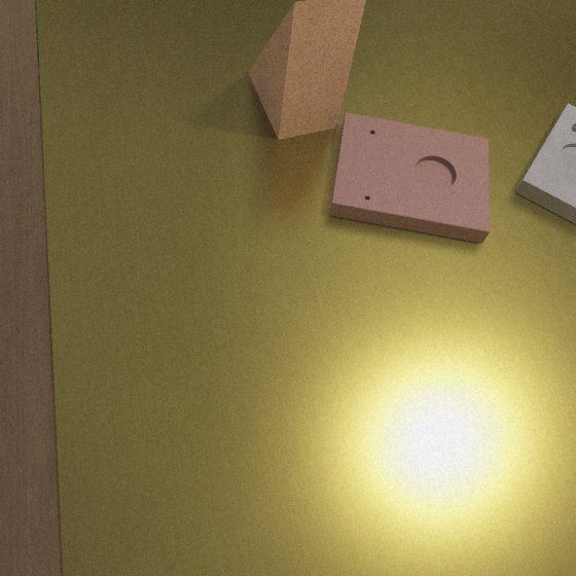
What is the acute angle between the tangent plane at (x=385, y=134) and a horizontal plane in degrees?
approximately 0 deg
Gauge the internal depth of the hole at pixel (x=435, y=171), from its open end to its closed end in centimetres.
approximately 0.6 cm
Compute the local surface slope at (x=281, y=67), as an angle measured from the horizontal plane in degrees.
approximately 90 deg
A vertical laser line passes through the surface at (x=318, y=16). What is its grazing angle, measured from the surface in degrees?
approximately 0 deg
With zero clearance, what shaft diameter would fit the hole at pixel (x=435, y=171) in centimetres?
approximately 3.6 cm
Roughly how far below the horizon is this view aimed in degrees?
approximately 60 deg
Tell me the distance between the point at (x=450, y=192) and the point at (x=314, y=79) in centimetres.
approximately 14.6 cm
